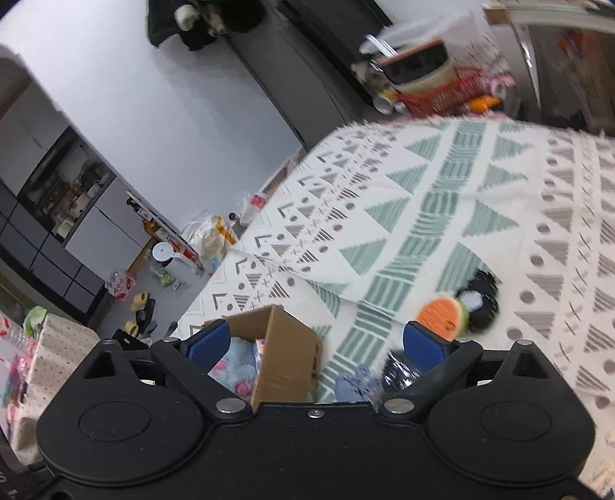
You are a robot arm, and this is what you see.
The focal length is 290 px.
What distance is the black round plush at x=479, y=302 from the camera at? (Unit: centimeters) About 25 cm
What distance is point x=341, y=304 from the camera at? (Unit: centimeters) About 37 cm
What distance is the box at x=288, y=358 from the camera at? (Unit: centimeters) About 29 cm
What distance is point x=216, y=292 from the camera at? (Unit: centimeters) About 56 cm
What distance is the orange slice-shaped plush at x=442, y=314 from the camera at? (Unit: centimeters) About 25 cm
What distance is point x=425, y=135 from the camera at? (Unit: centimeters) About 49 cm
